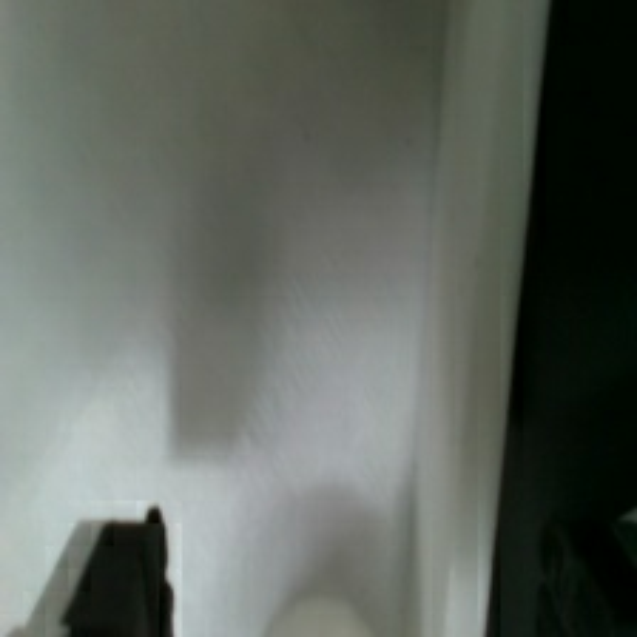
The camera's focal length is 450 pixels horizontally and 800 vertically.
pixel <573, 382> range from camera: 9.8 cm
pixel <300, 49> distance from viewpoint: 8.5 cm
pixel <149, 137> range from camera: 8.6 cm
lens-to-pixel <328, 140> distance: 8.8 cm
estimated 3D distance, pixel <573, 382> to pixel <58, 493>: 11.4 cm
